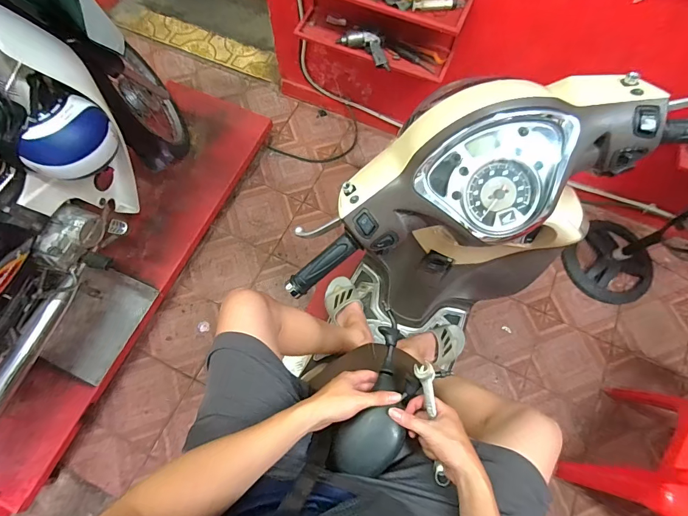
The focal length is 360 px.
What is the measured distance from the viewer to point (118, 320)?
145.8 cm

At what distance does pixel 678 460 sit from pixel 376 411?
3.537 ft

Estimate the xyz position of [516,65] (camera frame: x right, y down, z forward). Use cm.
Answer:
(62.5, -69.8, 130.7)

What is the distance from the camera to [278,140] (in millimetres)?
1837

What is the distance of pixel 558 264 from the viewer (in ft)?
5.529

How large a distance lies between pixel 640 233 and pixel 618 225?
10.2 centimetres

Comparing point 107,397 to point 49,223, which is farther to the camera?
point 107,397

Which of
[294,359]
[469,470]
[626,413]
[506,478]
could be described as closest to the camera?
[469,470]

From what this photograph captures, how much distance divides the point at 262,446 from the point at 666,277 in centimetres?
201.1

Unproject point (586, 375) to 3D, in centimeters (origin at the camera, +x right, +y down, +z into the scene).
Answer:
(99.8, 48.1, 148.4)

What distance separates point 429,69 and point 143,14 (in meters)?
1.779

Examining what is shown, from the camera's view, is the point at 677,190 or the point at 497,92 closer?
the point at 497,92

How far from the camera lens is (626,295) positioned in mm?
1619

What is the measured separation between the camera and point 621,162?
1.516 feet

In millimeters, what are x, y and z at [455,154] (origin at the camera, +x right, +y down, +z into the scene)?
(145, -134, 468)

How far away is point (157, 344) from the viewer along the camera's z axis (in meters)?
1.537

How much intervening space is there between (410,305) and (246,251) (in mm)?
863

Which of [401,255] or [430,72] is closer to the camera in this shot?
[401,255]

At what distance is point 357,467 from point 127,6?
2.686 metres

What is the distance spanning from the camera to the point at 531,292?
1606 millimetres

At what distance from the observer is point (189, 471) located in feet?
1.243

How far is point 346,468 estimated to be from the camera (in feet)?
1.736

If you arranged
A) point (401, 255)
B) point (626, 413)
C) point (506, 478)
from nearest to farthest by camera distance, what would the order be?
point (506, 478) → point (401, 255) → point (626, 413)
